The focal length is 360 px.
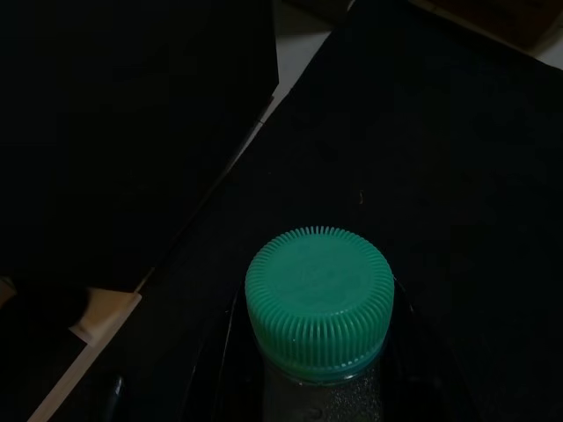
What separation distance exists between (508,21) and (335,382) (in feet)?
3.364

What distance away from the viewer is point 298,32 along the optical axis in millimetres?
972

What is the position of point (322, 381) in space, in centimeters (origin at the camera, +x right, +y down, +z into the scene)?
(0.8, 3.5, 7.1)

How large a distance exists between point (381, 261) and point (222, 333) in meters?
0.039

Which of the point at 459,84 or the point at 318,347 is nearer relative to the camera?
the point at 318,347

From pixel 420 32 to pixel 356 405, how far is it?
1.037 m

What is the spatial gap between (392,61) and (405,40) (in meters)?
0.080

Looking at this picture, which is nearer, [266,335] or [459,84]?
[266,335]

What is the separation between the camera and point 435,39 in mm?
910

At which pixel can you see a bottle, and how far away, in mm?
[318, 387], 72 mm

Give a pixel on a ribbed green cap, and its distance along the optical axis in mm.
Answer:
(318,299), 67 mm

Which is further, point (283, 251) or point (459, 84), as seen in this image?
point (459, 84)

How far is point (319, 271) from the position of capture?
0.239 feet

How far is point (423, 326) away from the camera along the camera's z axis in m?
0.080

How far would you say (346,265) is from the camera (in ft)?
0.244

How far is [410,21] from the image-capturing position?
0.940 metres

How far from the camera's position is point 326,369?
6.8cm

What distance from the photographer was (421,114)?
0.836 m

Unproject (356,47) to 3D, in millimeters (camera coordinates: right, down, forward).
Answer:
(191, -406, 909)
